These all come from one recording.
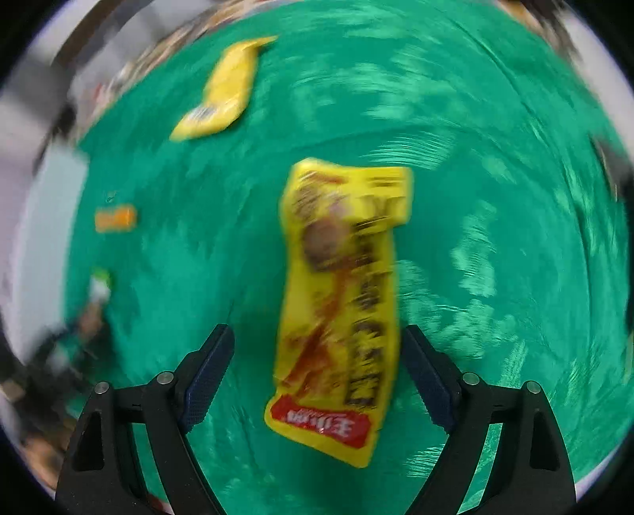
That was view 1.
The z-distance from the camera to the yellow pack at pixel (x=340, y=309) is 0.125 m.
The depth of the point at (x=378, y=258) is 0.126 m.
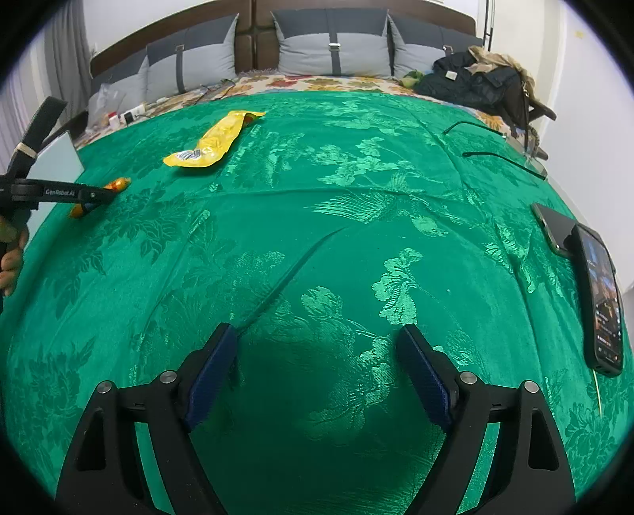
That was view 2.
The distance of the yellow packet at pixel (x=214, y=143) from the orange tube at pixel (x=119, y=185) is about 0.135 m.
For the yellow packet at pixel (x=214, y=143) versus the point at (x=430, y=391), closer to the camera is the point at (x=430, y=391).
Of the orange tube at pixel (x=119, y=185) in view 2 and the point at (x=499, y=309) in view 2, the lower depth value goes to the point at (x=499, y=309) in view 2.
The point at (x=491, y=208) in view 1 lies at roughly 0.113 m from the camera.
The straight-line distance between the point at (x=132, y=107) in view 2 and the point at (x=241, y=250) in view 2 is 1.474 m.
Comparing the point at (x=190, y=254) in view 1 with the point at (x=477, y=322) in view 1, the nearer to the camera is the point at (x=477, y=322) in view 1.
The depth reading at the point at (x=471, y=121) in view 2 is 0.361 m.
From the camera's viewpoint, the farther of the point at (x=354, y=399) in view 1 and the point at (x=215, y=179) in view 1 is the point at (x=215, y=179) in view 1.
